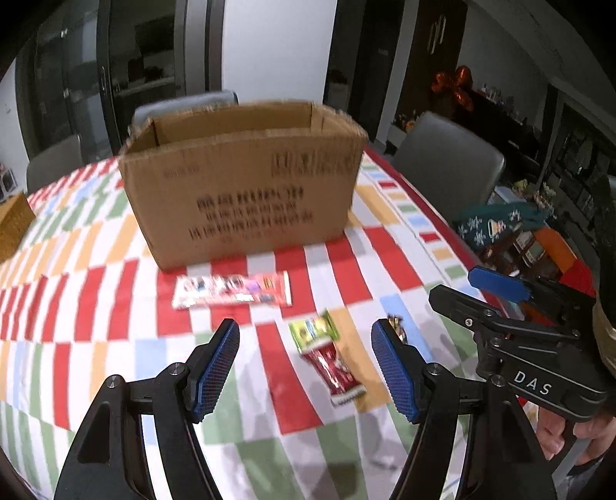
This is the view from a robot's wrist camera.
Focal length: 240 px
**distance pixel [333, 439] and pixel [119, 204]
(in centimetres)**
48.9 cm.

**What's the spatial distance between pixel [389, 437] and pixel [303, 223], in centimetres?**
24.1 cm.

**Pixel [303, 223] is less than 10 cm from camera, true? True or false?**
False.

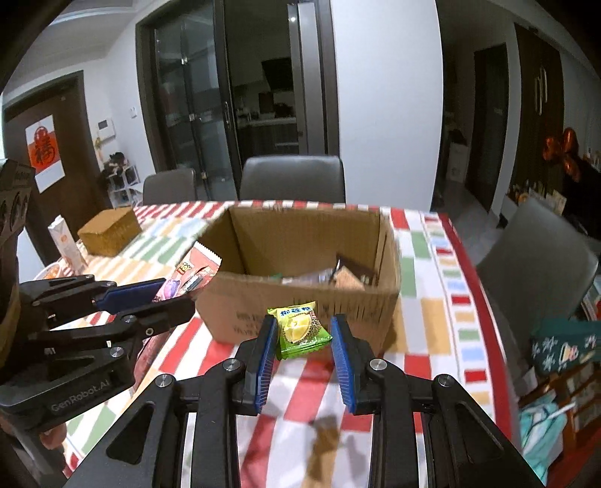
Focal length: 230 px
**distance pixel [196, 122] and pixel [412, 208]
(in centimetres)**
170.4 cm.

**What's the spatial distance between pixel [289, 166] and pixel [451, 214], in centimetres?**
209.0 cm.

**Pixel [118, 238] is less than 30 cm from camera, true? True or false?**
False.

